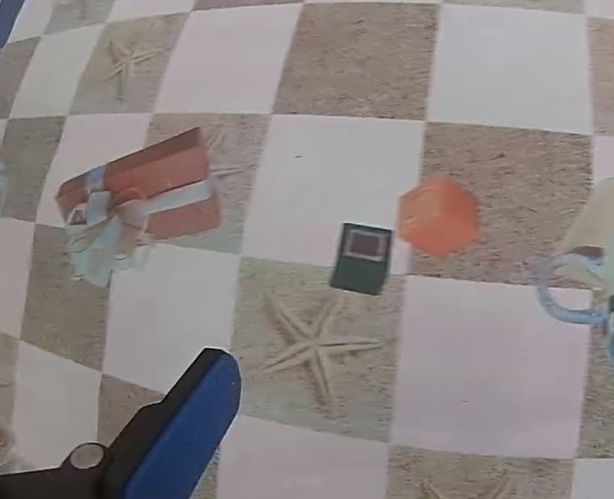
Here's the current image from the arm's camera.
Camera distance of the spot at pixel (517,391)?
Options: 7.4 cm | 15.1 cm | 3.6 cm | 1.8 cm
15.1 cm

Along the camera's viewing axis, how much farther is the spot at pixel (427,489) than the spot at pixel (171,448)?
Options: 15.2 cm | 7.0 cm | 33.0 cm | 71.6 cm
7.0 cm

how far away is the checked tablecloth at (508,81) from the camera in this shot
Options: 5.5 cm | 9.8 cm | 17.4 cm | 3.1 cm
17.4 cm

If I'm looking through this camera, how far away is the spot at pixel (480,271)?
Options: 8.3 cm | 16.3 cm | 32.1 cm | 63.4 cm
16.3 cm

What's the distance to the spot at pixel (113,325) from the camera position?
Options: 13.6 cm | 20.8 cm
20.8 cm

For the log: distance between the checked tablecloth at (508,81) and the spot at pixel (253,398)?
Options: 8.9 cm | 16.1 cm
16.1 cm

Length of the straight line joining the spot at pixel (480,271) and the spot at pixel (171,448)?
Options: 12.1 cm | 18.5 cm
12.1 cm

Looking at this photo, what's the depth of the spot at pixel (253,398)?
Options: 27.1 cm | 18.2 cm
18.2 cm

